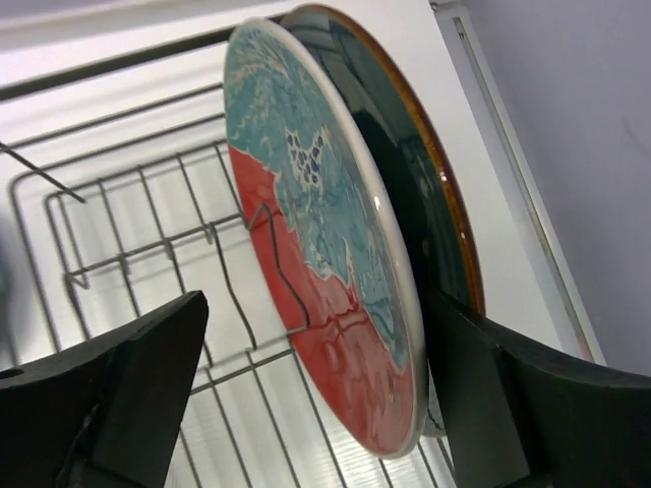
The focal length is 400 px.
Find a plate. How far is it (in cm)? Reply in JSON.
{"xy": [303, 165], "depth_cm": 19.3}
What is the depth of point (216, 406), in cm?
29.7
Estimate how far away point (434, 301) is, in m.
0.130
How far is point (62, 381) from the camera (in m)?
0.071
